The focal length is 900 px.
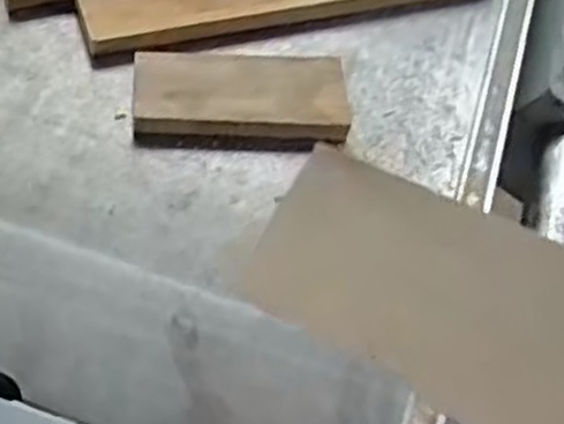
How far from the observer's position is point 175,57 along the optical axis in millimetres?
598

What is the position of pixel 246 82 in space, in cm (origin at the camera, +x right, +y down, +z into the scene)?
(-2.4, -8.5, 59.7)

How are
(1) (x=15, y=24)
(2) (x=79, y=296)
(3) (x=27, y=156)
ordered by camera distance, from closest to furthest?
1. (2) (x=79, y=296)
2. (3) (x=27, y=156)
3. (1) (x=15, y=24)

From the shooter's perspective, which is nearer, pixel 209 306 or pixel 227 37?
pixel 209 306

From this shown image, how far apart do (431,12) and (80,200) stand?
0.952 ft

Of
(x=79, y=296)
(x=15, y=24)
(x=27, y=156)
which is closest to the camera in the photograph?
(x=79, y=296)

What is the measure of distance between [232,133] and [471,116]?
0.524 ft

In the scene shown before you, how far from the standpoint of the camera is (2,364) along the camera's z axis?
469 mm

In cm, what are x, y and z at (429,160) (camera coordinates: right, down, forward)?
(9.2, -3.3, 59.1)

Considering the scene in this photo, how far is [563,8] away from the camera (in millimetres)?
692

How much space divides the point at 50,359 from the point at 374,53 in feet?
1.02

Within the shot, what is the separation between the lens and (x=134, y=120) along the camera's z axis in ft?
1.88

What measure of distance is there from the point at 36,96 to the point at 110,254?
5.31 inches

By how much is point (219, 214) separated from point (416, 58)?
0.19m

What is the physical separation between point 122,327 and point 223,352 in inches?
2.29

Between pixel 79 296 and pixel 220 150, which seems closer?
pixel 79 296

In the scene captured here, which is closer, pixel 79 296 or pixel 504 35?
pixel 79 296

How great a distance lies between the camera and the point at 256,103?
0.58m

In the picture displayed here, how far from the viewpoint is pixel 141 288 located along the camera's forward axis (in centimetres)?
51.1

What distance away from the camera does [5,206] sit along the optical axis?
0.53 meters

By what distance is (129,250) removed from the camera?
522 mm

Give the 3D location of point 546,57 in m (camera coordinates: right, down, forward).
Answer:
(0.182, -0.108, 0.668)

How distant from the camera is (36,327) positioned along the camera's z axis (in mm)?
486
